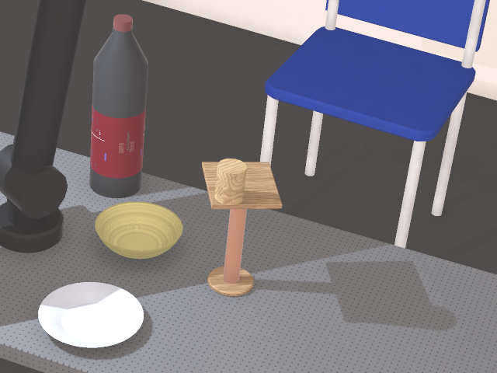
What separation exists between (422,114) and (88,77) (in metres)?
1.336

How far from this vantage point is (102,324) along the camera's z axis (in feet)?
6.311

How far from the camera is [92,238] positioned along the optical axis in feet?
6.920

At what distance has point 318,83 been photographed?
10.652 feet

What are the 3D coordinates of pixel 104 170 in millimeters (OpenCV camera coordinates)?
(-238, -26, 2186)

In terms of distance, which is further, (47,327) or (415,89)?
(415,89)

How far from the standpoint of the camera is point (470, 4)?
3.321m

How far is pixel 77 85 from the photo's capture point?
4.069 meters

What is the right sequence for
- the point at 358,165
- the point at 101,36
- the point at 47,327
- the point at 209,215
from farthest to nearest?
the point at 101,36, the point at 358,165, the point at 209,215, the point at 47,327

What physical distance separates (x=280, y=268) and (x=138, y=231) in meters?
0.238

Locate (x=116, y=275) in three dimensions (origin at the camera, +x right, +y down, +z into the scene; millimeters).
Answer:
(-203, 137, 2033)

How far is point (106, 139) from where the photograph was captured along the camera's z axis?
7.064 feet

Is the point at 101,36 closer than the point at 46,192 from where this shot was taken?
No

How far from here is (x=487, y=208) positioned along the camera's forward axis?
3.699m

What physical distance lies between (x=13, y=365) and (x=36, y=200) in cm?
103.9

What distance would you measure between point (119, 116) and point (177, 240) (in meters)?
0.228

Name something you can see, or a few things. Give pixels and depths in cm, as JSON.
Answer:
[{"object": "bottle", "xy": [118, 113], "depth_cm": 212.4}, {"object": "bowl", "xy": [138, 229], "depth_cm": 213.2}]

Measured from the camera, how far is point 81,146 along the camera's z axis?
3.773 m
